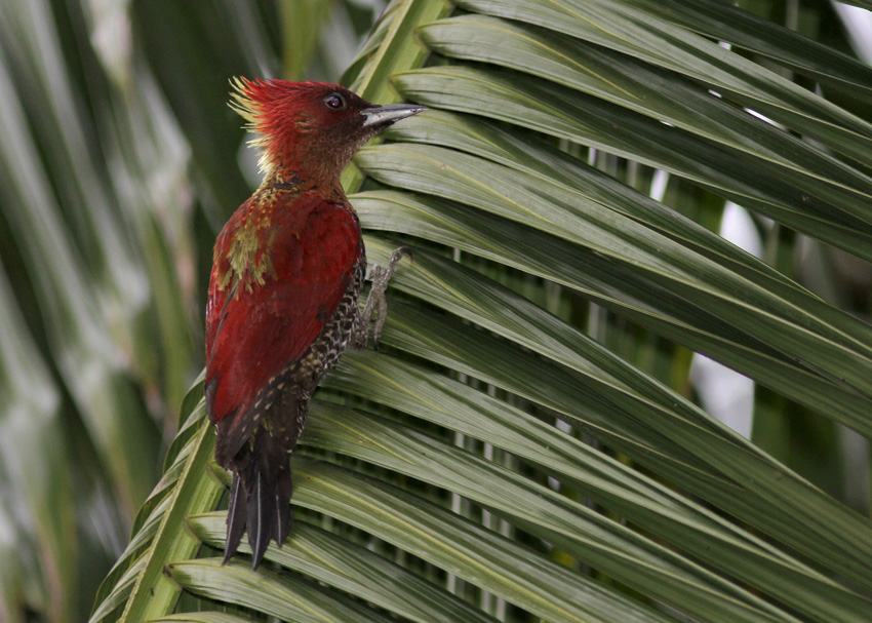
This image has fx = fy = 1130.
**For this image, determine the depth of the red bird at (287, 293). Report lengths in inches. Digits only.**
20.3

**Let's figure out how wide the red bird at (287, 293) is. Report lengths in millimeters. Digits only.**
79

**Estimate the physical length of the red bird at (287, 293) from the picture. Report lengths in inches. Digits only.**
8.9

